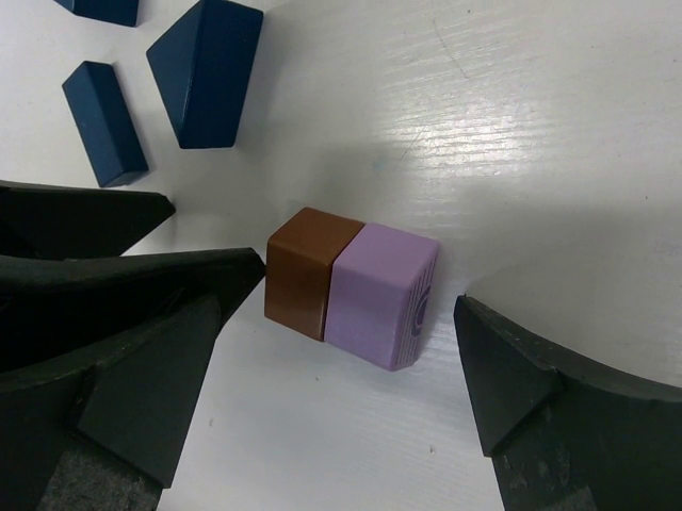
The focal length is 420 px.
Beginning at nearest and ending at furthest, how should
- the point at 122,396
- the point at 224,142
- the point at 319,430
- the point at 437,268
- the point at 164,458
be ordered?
the point at 122,396, the point at 164,458, the point at 437,268, the point at 224,142, the point at 319,430

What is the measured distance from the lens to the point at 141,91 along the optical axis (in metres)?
0.214

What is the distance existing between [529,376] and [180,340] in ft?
0.301

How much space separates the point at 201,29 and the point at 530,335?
14.6 cm

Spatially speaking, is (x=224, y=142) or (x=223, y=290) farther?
(x=224, y=142)

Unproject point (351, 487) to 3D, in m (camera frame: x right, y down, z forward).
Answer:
(0.000, 0.115, 0.204)

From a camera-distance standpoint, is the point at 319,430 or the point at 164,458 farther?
the point at 319,430

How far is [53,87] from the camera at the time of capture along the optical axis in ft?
0.840

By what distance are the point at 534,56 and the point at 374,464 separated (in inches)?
6.92

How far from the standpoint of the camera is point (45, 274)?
0.349 feet

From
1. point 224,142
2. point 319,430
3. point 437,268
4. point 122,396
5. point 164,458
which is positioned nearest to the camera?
point 122,396

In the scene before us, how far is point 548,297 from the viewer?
5.27 inches

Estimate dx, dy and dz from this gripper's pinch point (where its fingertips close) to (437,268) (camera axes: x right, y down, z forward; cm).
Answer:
(3.7, -1.3, 0.3)

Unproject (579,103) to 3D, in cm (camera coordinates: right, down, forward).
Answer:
(6.5, -4.2, 11.7)

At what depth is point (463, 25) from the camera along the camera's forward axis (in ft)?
0.419

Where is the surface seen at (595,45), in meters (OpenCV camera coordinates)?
(0.066, -0.056, 0.112)

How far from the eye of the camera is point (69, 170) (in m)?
0.270

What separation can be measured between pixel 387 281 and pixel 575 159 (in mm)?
67

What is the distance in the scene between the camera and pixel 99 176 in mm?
227

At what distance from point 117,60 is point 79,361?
19.3 cm

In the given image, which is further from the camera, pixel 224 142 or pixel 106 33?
pixel 106 33

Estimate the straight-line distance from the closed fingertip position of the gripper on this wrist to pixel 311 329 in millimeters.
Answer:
17

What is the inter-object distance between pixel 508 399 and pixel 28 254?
0.202 meters

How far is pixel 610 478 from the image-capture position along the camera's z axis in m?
0.063

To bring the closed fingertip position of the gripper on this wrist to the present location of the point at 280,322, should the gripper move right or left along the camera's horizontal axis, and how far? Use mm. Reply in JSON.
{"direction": "left", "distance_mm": 22}

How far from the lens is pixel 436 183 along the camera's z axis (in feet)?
0.474

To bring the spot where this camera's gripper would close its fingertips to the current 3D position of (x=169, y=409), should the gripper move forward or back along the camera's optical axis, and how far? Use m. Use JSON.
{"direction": "back", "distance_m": 0.037}
